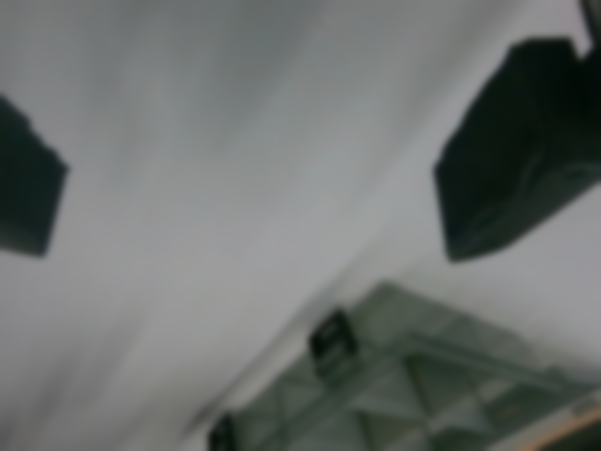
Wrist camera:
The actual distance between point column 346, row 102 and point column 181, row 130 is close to 5.8 cm.
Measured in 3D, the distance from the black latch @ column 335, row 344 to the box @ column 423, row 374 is 7.3 cm.
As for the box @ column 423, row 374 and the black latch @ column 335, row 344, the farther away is the box.
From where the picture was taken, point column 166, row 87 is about 12.7 cm away.
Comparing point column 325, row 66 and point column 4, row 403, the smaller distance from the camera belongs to point column 325, row 66.
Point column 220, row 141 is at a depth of 14.3 cm.
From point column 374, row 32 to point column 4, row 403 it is 27.0 cm.
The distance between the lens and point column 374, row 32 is 12.8 cm.
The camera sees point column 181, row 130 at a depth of 13.8 cm.
